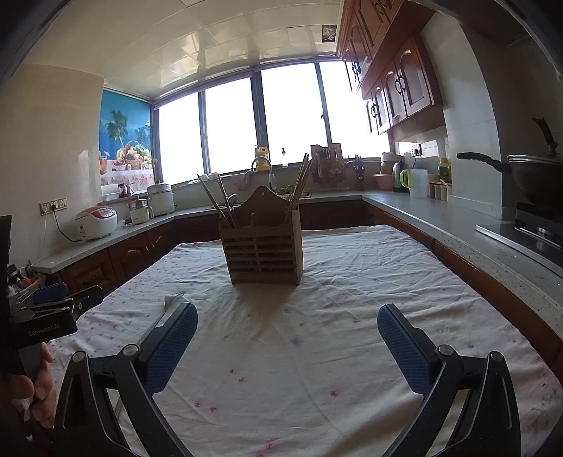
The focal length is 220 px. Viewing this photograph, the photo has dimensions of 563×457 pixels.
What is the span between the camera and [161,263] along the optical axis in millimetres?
595

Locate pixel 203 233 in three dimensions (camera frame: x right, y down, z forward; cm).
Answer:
(-62.8, -6.2, 156.7)

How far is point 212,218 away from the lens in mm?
1522

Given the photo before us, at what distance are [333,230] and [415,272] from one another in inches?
14.27

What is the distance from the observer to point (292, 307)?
1.067ft

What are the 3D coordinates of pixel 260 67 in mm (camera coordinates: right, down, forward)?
(-274, -1851, 1750)

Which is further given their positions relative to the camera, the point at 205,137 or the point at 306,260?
the point at 205,137

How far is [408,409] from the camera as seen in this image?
0.121 m

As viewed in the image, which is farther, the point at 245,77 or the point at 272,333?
the point at 245,77

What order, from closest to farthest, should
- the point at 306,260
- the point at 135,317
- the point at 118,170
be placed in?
1. the point at 135,317
2. the point at 306,260
3. the point at 118,170

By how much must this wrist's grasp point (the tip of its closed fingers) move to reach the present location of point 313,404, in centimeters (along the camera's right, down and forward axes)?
(2.4, 11.2, 2.6)

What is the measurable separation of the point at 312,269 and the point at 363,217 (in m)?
1.012

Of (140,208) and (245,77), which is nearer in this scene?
(140,208)

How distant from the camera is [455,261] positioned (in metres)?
0.361

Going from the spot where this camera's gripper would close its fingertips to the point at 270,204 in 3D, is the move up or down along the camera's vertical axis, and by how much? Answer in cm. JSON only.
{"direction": "up", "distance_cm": 11.0}

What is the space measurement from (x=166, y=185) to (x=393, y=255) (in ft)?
6.556

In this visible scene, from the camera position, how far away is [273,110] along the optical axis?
1.926 metres

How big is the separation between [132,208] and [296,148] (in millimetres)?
1588

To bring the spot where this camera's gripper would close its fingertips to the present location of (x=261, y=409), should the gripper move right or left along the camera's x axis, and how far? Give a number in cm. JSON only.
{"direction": "left", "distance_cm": 2.4}

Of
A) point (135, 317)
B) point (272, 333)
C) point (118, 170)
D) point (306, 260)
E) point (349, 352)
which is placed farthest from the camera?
point (118, 170)

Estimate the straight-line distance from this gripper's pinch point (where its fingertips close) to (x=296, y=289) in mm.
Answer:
256

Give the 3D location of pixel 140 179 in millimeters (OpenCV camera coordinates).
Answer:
(-1591, -675, 1918)

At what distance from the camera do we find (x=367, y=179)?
5.538ft

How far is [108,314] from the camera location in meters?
0.310

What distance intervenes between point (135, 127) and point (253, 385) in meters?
2.654

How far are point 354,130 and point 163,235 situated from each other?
6.425 feet

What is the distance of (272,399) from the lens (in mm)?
165
